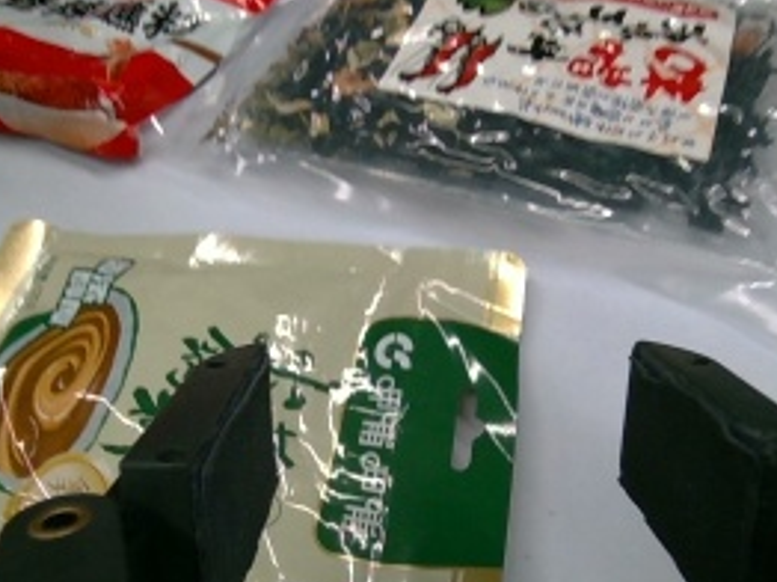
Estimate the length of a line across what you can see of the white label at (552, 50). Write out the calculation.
True span ~ 11.9 cm
Endpoints: (415, 20), (722, 88)
Span in pixels = sqrt((722 - 415)**2 + (88 - 20)**2) = 314 px
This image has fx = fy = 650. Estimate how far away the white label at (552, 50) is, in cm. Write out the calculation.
Distance = focal length * true span / span in pixels = 650 * 11.9 / 314 = 24.6 cm
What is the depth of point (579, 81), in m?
0.236
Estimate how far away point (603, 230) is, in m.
0.208
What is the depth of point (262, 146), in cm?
24.3
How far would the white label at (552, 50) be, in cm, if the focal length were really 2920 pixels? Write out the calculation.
Distance = focal length * true span / span in pixels = 2920 * 11.9 / 314 = 110.7 cm
